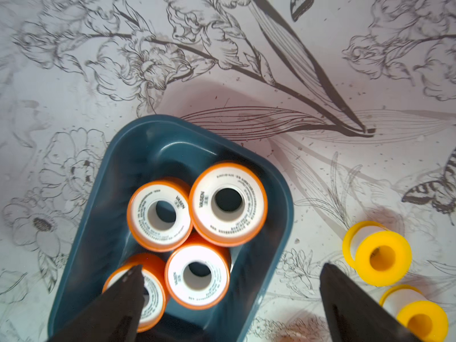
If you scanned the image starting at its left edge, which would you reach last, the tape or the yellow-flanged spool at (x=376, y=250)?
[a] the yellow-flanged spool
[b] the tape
a
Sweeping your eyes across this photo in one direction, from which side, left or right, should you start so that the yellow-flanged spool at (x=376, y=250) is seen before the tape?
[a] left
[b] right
b
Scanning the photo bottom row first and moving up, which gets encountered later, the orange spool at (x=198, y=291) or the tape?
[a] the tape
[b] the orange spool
a
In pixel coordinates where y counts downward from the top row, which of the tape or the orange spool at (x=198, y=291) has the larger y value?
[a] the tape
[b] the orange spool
b
